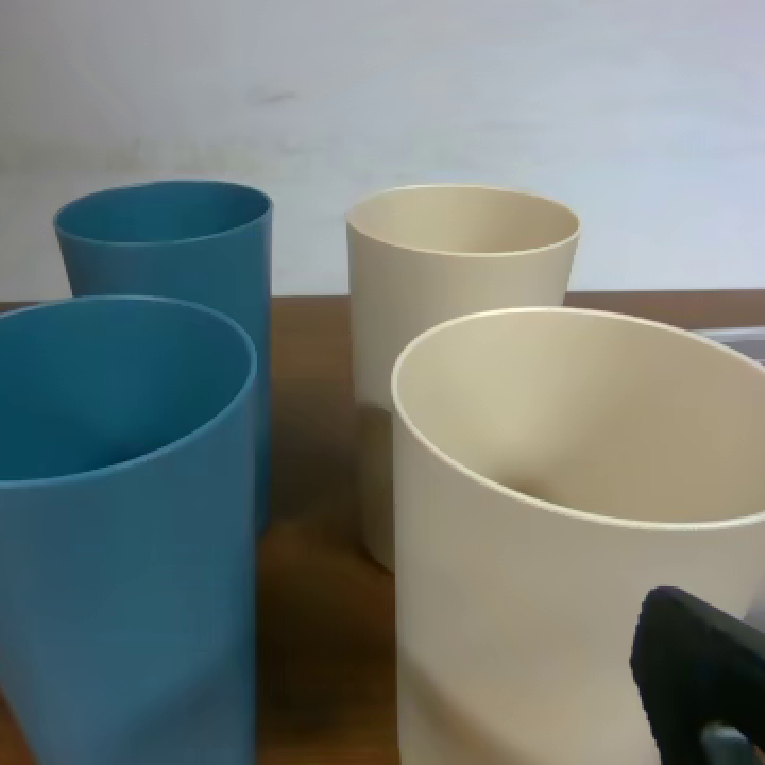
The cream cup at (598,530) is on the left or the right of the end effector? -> Right
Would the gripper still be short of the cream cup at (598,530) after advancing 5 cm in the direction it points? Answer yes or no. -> No
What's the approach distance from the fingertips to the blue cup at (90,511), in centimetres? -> 3.8 cm
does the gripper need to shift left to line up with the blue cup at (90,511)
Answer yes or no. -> Yes
